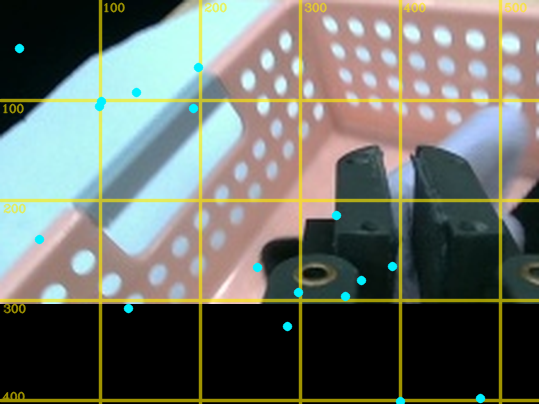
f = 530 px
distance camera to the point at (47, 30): 120 cm
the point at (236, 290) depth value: 25 cm
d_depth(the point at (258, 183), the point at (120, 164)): 5 cm
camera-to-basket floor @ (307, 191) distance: 28 cm
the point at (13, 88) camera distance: 118 cm
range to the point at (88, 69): 48 cm
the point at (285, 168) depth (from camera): 28 cm
